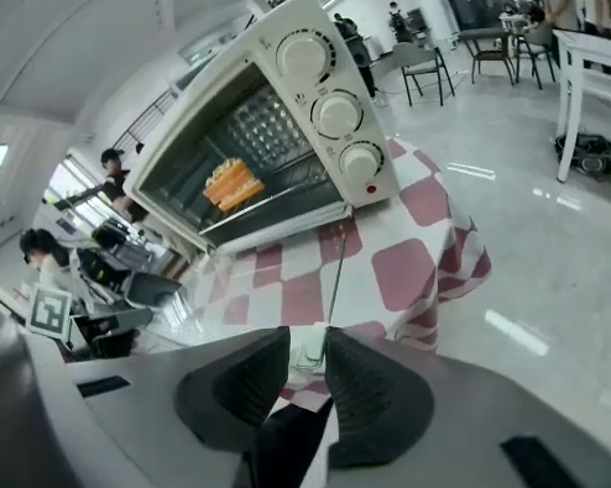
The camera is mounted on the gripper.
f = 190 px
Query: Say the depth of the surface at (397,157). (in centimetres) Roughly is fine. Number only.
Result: 31
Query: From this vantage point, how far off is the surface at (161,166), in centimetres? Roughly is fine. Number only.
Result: 25
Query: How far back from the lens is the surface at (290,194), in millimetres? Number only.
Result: 275
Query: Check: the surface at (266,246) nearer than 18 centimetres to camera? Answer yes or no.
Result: no
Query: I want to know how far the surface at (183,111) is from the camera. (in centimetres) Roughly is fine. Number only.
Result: 17
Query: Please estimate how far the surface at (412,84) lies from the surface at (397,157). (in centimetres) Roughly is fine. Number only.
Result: 346
